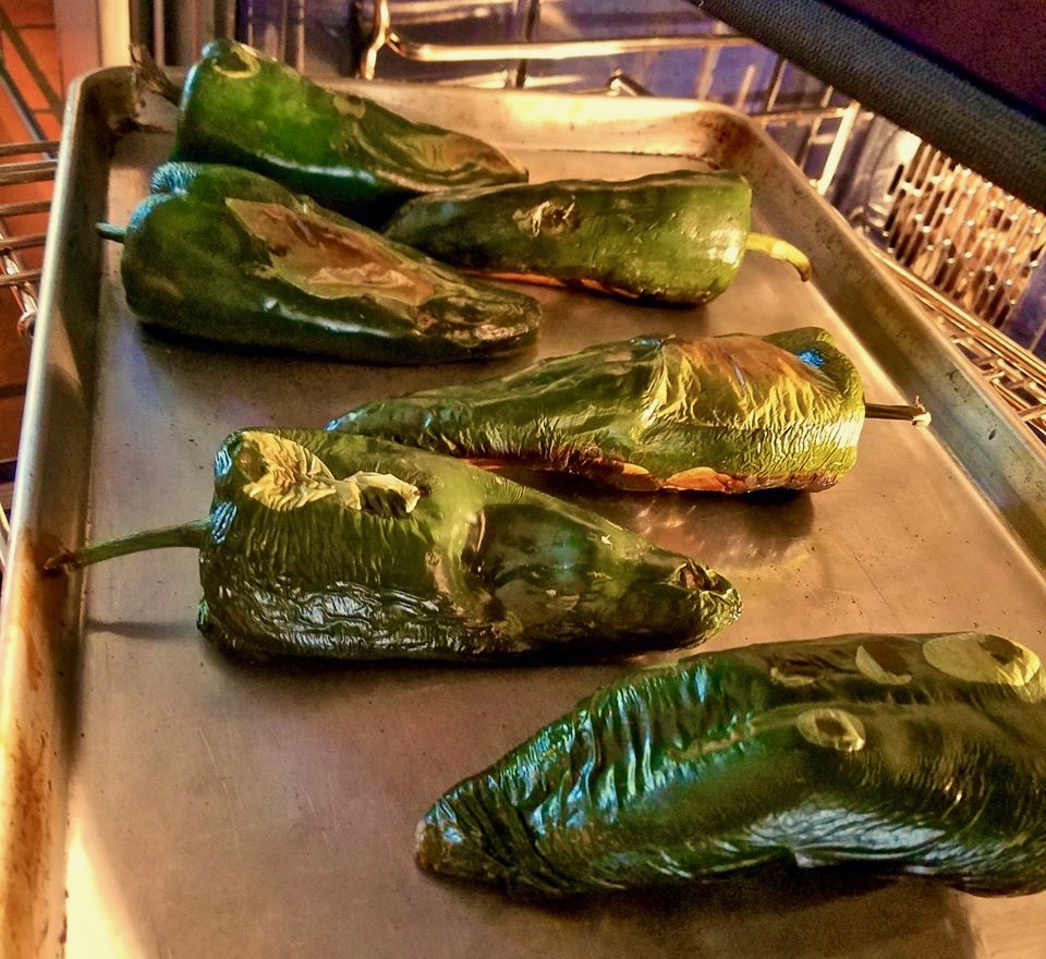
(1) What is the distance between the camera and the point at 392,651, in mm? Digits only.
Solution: 430
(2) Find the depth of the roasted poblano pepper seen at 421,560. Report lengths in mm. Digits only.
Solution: 420
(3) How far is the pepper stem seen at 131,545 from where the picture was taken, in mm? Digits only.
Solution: 422
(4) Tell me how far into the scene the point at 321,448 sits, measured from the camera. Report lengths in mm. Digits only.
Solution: 436
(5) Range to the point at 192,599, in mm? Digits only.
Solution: 441
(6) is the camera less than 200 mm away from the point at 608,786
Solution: no
